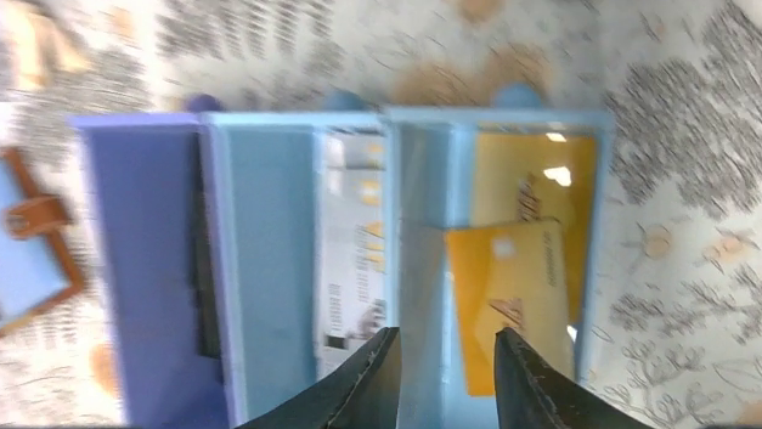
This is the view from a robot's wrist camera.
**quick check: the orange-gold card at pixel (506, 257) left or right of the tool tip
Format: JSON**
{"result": "right"}

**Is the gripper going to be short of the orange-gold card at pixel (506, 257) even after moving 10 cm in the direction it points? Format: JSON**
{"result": false}

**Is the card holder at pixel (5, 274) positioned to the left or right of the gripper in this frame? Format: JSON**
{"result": "left"}

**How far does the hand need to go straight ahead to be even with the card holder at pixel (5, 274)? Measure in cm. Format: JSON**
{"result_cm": 14.7}

